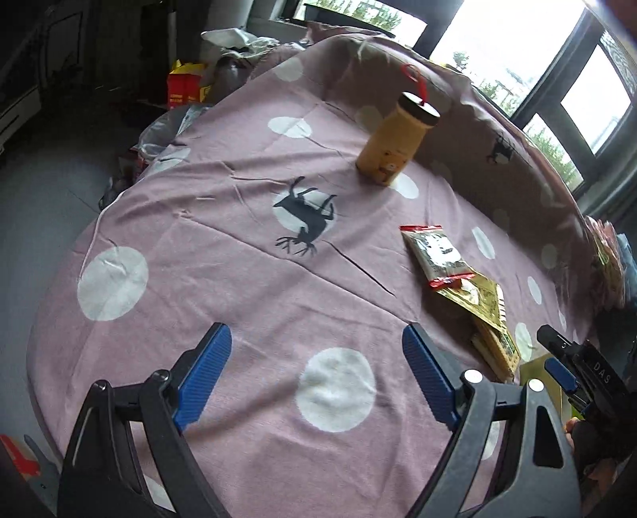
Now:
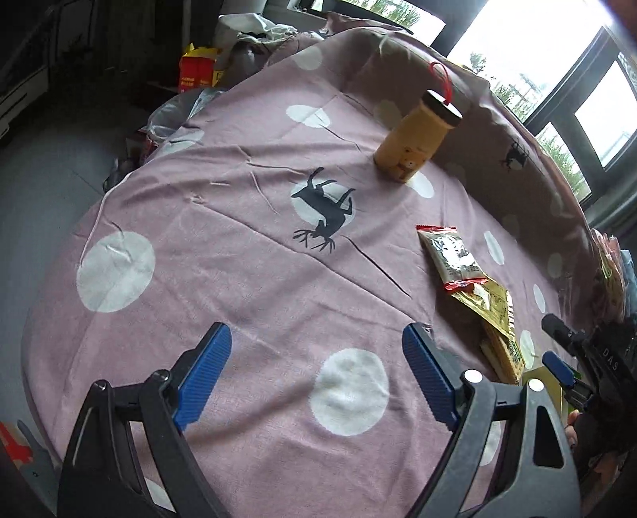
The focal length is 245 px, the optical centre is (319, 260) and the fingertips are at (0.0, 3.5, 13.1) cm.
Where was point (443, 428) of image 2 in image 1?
[440, 426]
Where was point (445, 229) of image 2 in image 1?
[429, 228]
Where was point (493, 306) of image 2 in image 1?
[482, 300]
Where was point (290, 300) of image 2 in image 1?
[273, 304]
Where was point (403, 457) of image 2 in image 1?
[394, 453]
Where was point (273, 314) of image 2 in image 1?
[257, 317]
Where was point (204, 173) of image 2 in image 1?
[190, 189]
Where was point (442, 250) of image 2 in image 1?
[426, 249]
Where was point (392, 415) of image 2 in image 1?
[380, 412]
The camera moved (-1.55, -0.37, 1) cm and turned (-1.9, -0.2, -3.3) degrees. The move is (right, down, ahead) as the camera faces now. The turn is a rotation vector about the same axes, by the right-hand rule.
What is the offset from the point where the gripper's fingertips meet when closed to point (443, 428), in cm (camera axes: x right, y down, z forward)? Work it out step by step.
Match in image 1: (440, 426)
Lens distortion: too large to triangulate
Estimated depth ≈ 16.9 cm
Right of the camera ≈ 11.8 cm
Down from the camera ≈ 15.9 cm
Offset = (right, down, depth) − fingertips = (11.8, 15.9, 16.9) − (0.0, 3.5, 13.1) = (11.8, 12.4, 3.8) cm
Is that point where the fingertips would close? no
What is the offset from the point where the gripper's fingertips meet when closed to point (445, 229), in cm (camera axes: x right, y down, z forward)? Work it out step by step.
Match in image 1: (429, 228)
Lens distortion: too large to triangulate
Estimated depth ≈ 30.0 cm
Right of the camera ≈ 17.1 cm
Down from the camera ≈ -4.2 cm
Offset = (right, down, depth) − fingertips = (17.1, -4.2, 30.0) − (0.0, 3.5, 13.1) = (17.1, -7.7, 16.9) cm
Is that point where the fingertips would close? no
